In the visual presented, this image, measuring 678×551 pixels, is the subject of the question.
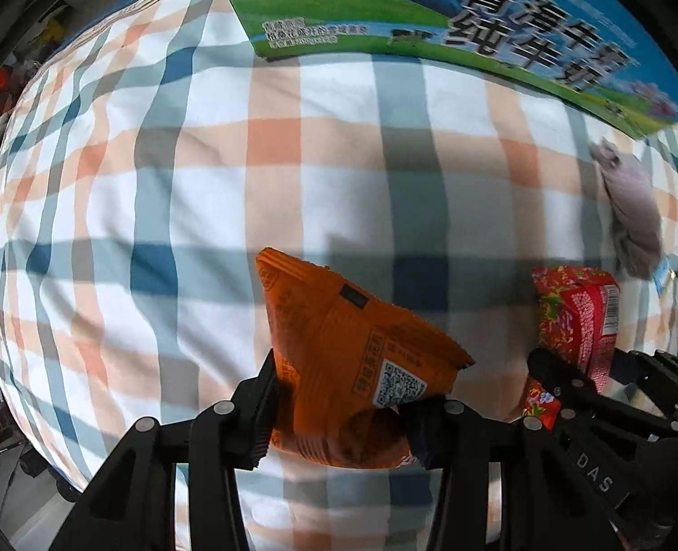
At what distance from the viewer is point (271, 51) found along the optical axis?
0.376 ft

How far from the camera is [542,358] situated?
4.43 inches

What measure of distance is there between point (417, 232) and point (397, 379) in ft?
0.273

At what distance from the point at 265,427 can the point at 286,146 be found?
0.421 feet

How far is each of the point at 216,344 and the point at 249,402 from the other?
0.240 ft

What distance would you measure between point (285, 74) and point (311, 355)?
0.492ft

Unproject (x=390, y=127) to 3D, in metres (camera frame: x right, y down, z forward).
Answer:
(0.028, -0.080, 0.132)

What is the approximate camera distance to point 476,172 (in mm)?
134

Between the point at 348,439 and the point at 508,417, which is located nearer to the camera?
the point at 348,439

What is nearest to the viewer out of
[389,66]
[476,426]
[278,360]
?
[476,426]

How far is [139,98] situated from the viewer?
127 millimetres

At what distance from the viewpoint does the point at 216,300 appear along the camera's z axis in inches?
5.41

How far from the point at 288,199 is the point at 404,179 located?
0.198 feet

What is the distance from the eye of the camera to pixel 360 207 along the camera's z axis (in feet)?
0.444

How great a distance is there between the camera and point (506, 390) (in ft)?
0.458

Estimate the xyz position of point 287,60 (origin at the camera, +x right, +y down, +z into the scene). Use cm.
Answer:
(-3.0, -12.7, 12.5)

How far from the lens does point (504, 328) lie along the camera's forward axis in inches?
5.56

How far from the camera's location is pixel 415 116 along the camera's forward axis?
0.131 metres

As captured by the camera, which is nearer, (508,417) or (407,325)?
(407,325)

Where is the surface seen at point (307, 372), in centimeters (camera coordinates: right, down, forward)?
(-0.9, 2.8, 7.7)

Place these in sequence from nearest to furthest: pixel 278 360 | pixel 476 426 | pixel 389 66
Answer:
pixel 476 426 → pixel 278 360 → pixel 389 66

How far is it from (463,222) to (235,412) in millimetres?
137

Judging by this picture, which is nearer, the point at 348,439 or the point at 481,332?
the point at 348,439
